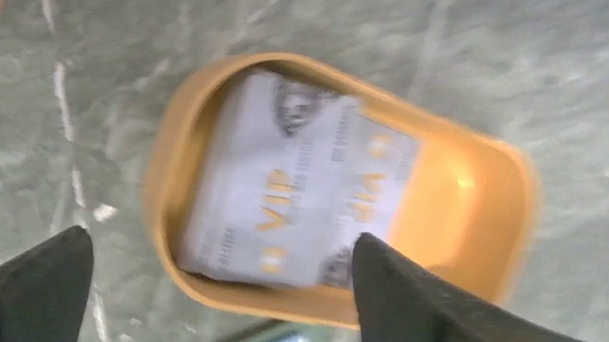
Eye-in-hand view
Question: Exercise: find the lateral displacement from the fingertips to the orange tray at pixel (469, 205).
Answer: Around 13.1 cm right.

